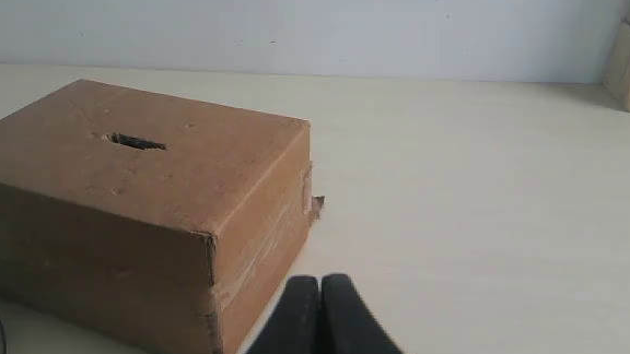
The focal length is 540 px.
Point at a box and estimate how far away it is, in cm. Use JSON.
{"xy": [128, 208], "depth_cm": 27.5}
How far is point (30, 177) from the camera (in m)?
0.300
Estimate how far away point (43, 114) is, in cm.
36.7
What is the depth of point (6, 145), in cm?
32.9
